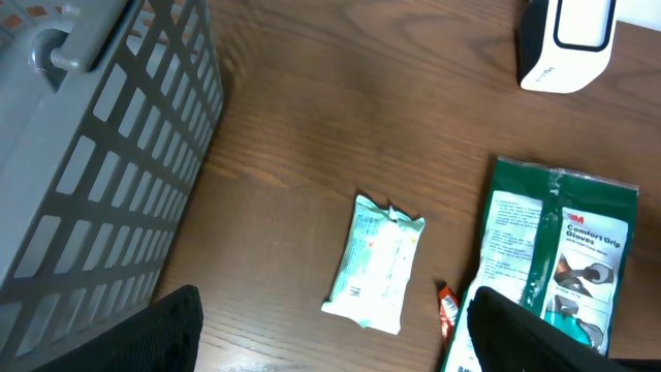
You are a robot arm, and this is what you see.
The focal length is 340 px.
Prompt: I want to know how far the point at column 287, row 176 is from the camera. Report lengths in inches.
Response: 15.6 inches

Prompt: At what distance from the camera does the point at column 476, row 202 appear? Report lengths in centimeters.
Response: 41.4 centimeters

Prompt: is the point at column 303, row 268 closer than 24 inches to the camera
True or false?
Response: true

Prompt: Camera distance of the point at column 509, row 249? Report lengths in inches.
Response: 14.4 inches

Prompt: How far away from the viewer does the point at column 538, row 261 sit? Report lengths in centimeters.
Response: 35.4 centimeters

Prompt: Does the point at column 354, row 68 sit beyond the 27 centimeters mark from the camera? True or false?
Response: true

